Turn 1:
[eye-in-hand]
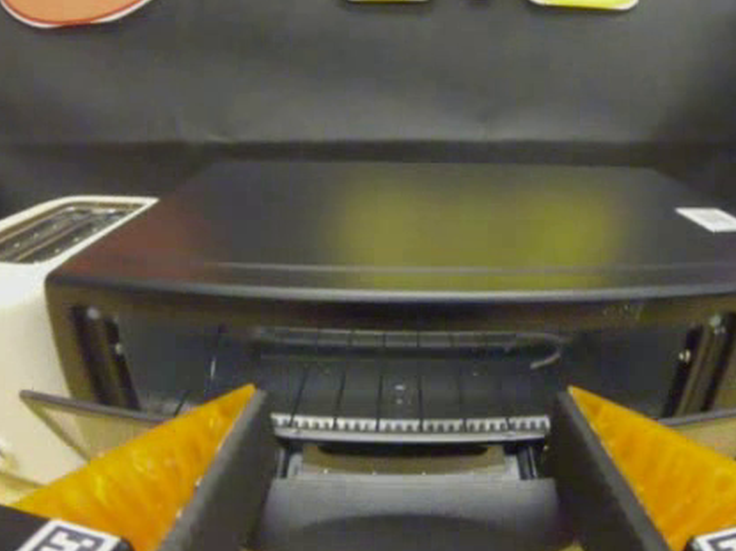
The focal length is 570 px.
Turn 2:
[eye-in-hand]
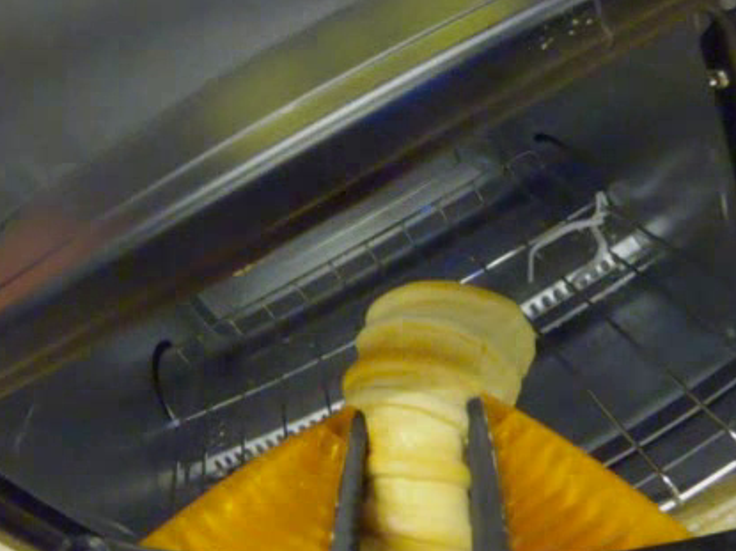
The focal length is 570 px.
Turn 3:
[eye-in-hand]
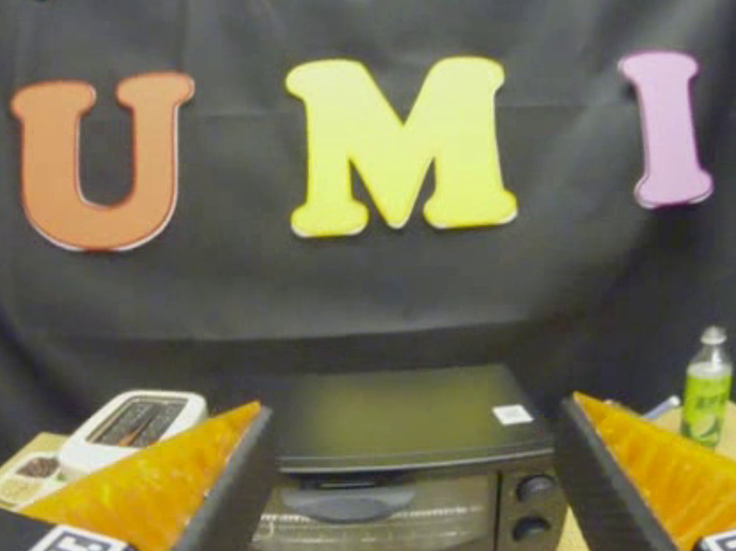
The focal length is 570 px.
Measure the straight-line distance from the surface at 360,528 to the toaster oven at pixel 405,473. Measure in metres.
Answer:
About 0.092 meters
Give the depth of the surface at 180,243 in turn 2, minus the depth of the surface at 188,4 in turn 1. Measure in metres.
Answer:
-0.433 meters
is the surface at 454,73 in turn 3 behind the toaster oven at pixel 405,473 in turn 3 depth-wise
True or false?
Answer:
True
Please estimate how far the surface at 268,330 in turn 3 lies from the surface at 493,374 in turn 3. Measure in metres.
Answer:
About 0.353 meters
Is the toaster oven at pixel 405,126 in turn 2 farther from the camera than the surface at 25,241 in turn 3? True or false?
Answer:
False
